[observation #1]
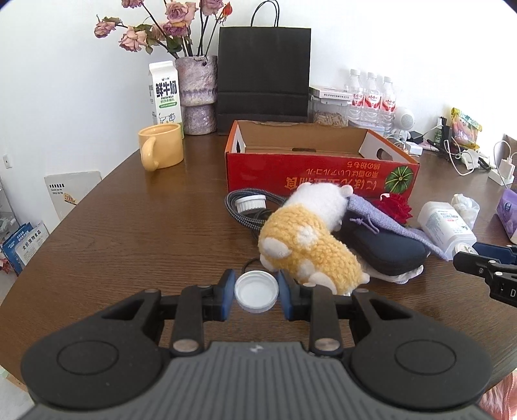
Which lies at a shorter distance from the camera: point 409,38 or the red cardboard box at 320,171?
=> It looks like the red cardboard box at 320,171 is nearer.
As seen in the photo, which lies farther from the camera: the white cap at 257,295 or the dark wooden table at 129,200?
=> It's the dark wooden table.
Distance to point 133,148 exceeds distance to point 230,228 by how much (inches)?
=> 19.7 inches behind.
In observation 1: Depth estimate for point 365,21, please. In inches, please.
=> That's 20.9 inches.
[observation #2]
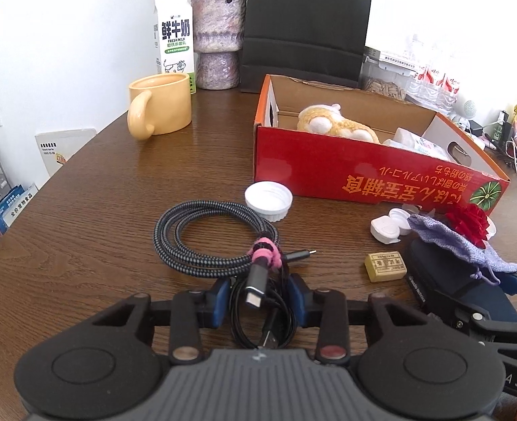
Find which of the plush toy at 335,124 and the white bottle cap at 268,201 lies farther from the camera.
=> Looks like the plush toy.
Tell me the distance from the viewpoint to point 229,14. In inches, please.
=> It's roughly 15.8 inches from the lens.
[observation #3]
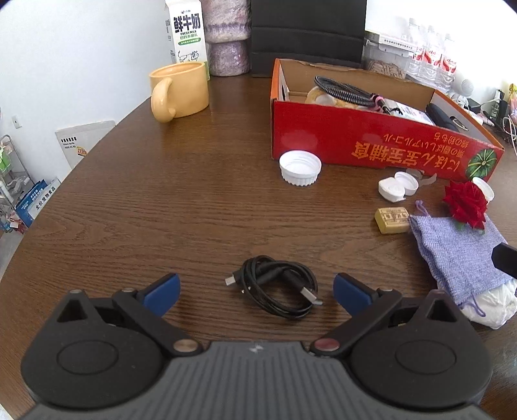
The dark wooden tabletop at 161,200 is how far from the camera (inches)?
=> About 8.7 inches.
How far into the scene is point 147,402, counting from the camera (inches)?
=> Point 147,402 sits about 1.4 inches away.
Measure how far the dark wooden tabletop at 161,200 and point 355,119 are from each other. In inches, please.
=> That's roughly 8.0 inches.
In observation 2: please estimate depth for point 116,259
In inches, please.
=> Its depth is about 7.0 inches.
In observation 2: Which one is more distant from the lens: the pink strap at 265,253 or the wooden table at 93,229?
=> It would be the wooden table.
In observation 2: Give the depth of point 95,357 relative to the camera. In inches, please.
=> It's roughly 1.9 inches from the lens.
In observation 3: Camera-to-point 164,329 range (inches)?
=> Point 164,329 sits about 2.6 inches away.
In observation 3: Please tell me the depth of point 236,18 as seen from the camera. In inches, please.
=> Maybe 15.8 inches.
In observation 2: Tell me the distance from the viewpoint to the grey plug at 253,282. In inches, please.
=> Roughly 4.7 inches from the viewpoint.
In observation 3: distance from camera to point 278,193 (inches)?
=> Its depth is about 8.8 inches.
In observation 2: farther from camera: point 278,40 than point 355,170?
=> yes
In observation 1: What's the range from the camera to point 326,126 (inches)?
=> The depth is 20.5 inches.
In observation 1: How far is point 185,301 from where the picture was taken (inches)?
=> Estimated at 3.3 inches.
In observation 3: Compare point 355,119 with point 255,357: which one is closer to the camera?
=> Closer: point 255,357
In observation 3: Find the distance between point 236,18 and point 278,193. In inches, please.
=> Somewhere around 18.0 inches.
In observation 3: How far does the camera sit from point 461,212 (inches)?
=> The camera is 6.9 inches from point 461,212.
